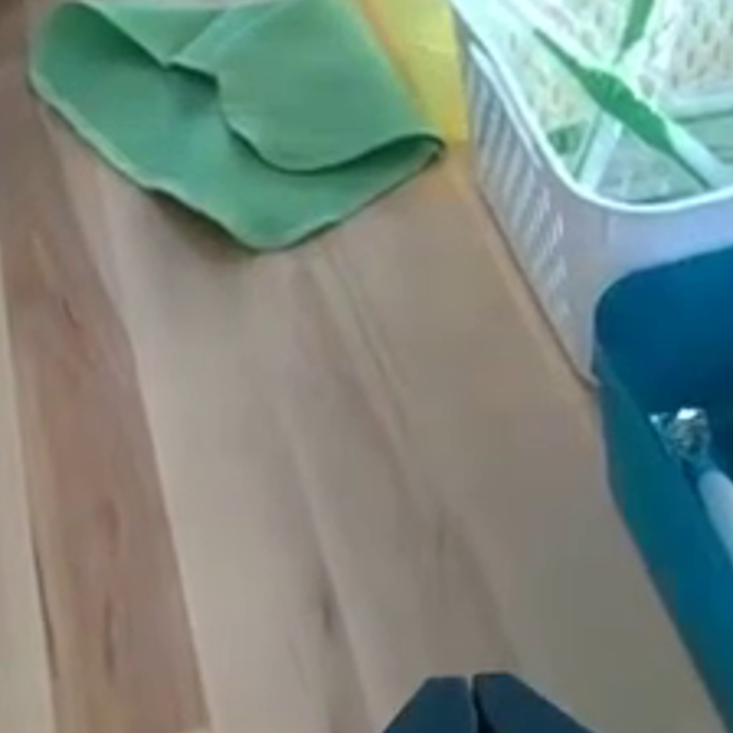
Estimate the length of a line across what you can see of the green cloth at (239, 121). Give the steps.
Physical size ~ 14.7 cm
Opposite edges: (75, 128), (415, 114)
Size in the image = sqrt((415 - 75)**2 + (128 - 114)**2) = 340 px
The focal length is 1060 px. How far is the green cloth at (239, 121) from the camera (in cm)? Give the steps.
Depth = focal length * physical size / size in the image = 1060 * 14.7 / 340 = 45.8 cm
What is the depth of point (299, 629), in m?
0.312
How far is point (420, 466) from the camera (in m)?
0.340
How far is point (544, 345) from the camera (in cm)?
36.2
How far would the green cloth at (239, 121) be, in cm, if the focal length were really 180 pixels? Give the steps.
Depth = focal length * physical size / size in the image = 180 * 14.7 / 340 = 7.8 cm
